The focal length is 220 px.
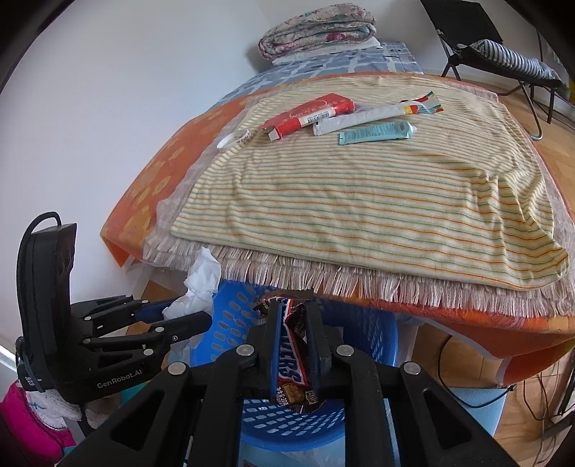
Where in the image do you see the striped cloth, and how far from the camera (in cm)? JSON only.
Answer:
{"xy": [359, 201], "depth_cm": 21.0}

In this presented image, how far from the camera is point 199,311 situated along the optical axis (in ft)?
0.542

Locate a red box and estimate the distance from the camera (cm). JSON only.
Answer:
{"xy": [309, 111], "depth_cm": 29.9}

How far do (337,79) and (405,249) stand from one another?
464 mm

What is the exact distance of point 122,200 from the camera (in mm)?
631

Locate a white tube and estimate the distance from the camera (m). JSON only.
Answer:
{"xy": [359, 118], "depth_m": 0.266}

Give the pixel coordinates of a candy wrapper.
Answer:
[289,359]

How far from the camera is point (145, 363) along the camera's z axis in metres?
0.097

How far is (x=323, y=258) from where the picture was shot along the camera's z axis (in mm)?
192

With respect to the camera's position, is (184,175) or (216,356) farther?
(184,175)

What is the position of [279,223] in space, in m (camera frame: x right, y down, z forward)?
(-0.011, -0.027, 0.233)

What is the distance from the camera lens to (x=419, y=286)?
155 mm

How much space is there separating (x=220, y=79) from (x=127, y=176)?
77.4 centimetres

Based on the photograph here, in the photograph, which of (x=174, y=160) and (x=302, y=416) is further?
(x=174, y=160)

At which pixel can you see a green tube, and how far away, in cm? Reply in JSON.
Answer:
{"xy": [377, 132], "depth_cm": 24.8}

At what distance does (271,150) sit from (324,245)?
0.200 m

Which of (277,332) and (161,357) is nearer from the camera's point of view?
(277,332)

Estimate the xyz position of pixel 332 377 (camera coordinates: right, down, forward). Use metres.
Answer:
(0.015, 0.044, 0.066)

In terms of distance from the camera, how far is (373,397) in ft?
0.163

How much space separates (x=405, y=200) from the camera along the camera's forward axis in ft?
0.629

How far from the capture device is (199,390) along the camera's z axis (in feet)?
0.199

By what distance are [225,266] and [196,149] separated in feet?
1.408
